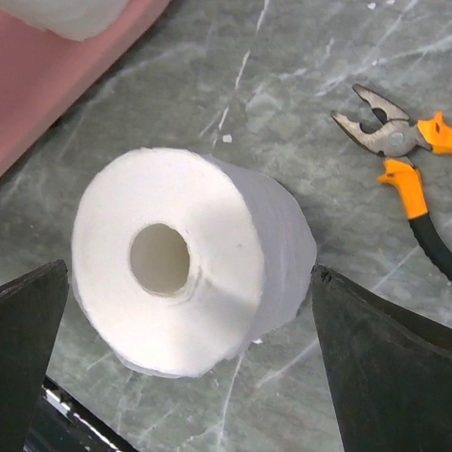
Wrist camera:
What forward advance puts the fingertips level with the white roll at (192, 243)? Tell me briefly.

The approach depth from the fingertips to the white roll at (192, 243) is about 3.6cm.

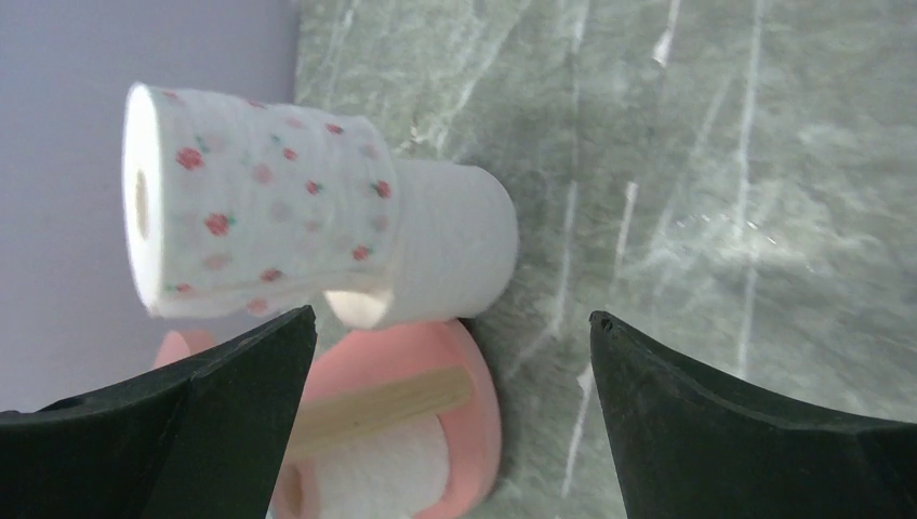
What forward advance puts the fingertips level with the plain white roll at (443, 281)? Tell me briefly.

The approach depth from the fingertips to the plain white roll at (443, 281) is about 9.8cm.

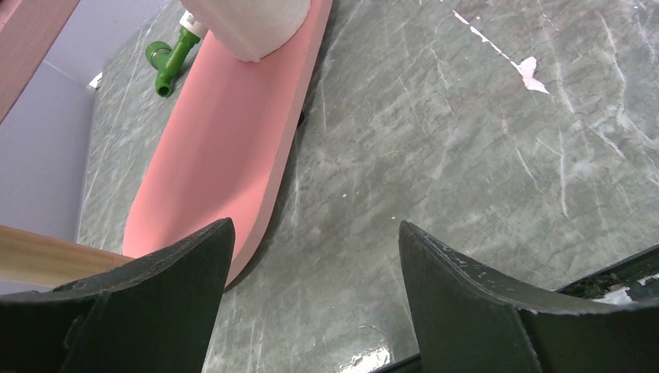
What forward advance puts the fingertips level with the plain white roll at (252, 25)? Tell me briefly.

The approach depth from the fingertips to the plain white roll at (252, 25) is about 22.6cm.

